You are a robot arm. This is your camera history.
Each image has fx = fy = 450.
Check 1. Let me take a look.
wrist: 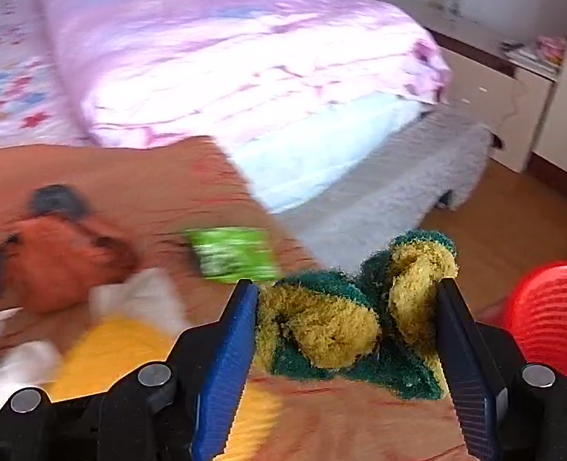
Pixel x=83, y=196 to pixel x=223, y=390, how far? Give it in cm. 31.2 centimeters
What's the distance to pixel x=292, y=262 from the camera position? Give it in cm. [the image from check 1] 30.6 centimeters
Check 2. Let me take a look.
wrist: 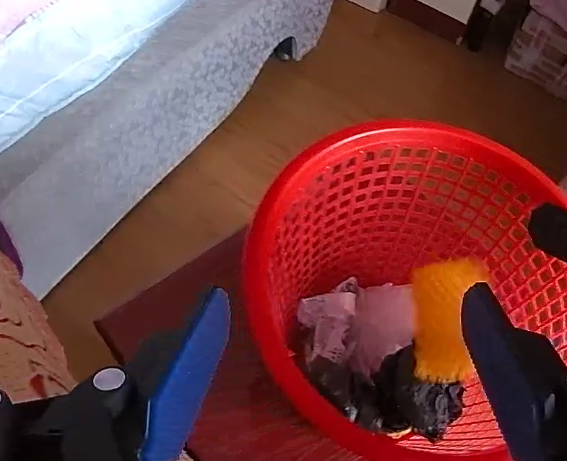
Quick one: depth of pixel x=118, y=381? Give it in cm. 8.0 centimeters
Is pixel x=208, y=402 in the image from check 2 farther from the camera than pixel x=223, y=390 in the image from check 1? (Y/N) Y
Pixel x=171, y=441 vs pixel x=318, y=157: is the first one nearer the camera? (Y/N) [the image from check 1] Y
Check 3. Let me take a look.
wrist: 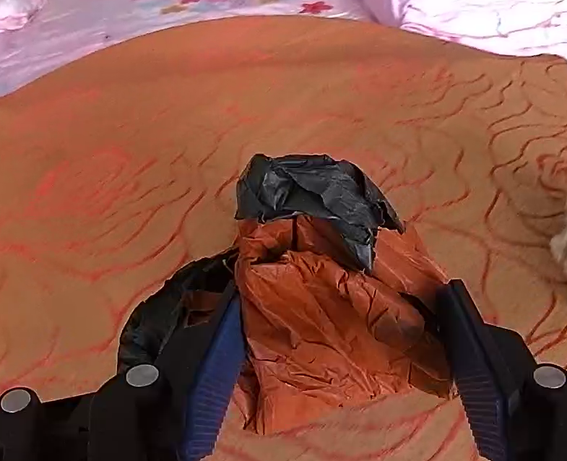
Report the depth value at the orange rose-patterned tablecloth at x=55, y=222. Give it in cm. 22.7 centimeters
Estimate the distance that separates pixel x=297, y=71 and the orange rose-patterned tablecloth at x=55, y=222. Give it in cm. 20.1 centimeters
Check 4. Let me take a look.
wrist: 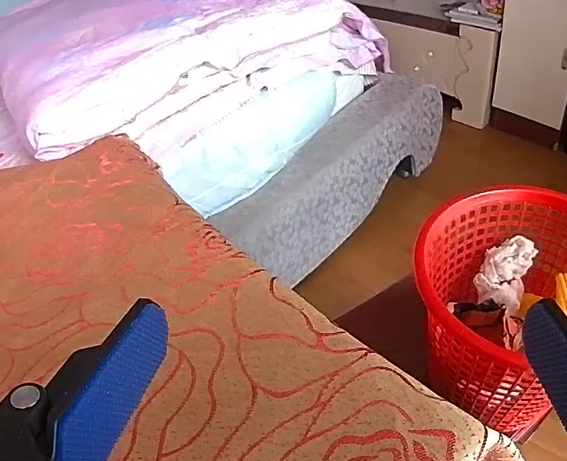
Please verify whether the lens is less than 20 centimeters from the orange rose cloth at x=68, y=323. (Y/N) N
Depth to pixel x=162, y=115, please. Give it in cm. 75.3 centimeters
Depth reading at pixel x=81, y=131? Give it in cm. 66.1 centimeters
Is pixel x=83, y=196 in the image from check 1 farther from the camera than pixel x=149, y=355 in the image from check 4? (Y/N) Y
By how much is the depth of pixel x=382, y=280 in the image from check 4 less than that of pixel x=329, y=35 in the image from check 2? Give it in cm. 20.0 centimeters
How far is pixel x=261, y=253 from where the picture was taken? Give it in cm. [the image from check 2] 20.7 centimeters
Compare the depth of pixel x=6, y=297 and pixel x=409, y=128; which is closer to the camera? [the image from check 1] pixel x=6, y=297
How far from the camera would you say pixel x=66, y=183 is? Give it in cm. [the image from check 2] 64.2 centimeters
